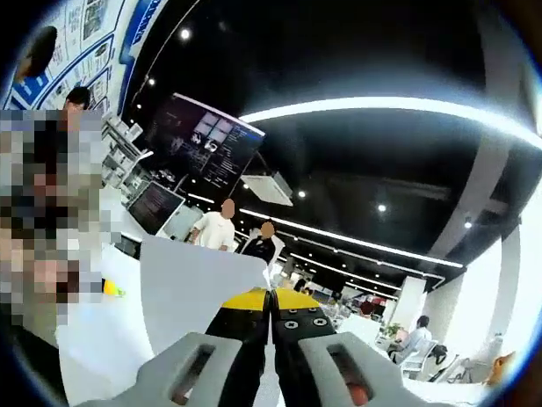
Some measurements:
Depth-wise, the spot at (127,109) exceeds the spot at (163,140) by 8.5 feet.
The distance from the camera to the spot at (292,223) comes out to 16.1 feet.
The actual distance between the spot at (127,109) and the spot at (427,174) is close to 21.2 feet.
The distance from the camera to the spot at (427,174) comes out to 5.7 feet.
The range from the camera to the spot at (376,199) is 8.9 feet.
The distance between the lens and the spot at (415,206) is 7.3 feet.
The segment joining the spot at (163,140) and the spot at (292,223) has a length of 14.3 feet.
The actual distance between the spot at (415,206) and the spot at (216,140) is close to 9.6 feet.
